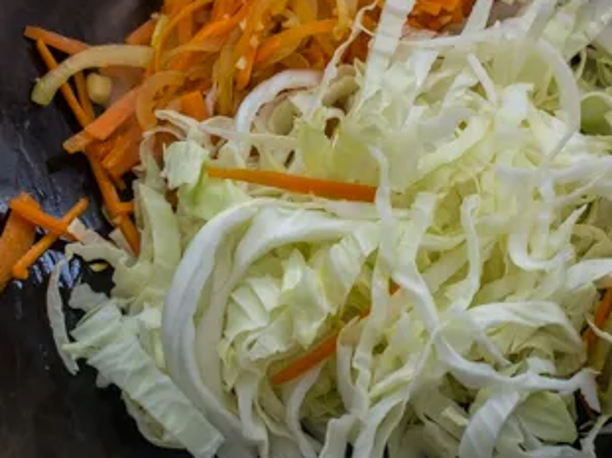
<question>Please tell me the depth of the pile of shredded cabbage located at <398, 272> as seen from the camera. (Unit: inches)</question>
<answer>18.5 in</answer>
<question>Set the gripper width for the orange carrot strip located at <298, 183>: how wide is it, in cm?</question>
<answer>0.5 cm</answer>
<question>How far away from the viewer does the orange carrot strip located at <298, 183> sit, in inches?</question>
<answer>19.0 in</answer>
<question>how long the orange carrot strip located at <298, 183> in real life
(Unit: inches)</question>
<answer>1.8 in</answer>
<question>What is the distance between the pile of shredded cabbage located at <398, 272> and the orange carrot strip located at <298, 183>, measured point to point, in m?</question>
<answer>0.037 m</answer>
